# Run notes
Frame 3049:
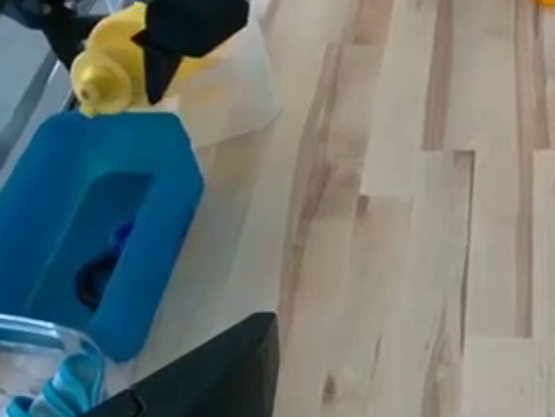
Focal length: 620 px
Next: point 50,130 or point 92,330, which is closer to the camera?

Point 92,330

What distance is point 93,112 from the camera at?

~20.0 in

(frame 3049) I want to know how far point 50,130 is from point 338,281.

~10.4 in

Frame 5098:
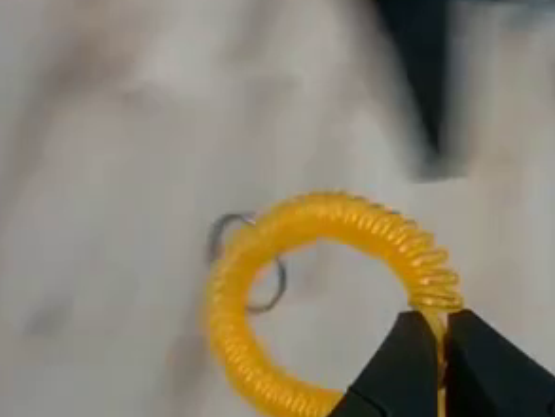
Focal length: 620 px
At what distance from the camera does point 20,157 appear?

~13.2 in

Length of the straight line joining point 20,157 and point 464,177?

~10.8 in

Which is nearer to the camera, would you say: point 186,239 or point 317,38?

Point 186,239

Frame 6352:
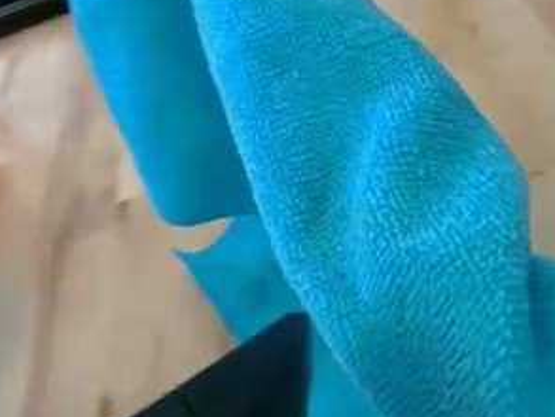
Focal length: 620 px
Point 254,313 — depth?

~12.5 in

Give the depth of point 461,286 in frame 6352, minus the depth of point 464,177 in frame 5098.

-13.5 in

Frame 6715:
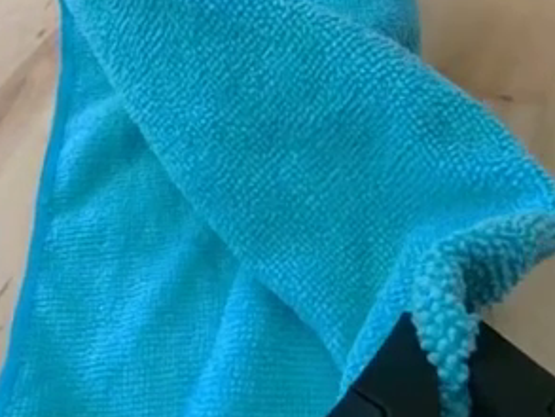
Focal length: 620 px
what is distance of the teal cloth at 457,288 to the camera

~3.8 in

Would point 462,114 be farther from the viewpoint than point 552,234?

Yes

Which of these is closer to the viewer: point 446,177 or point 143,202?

Point 446,177

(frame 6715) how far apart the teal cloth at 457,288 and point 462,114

~2.4 in

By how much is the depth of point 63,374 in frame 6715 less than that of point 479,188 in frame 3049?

9.9 in

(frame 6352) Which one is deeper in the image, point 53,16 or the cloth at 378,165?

Point 53,16

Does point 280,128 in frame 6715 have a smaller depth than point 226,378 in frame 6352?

No

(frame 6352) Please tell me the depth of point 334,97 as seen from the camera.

~4.2 in

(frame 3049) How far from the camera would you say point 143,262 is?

~17.6 in

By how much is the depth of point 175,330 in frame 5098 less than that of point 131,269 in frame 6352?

2.8 in

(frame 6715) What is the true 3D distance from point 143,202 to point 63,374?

~2.3 in

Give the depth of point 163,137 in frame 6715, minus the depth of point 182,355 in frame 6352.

-5.9 in

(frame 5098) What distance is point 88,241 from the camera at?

~12.6 in

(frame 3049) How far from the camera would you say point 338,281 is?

~17.2 in

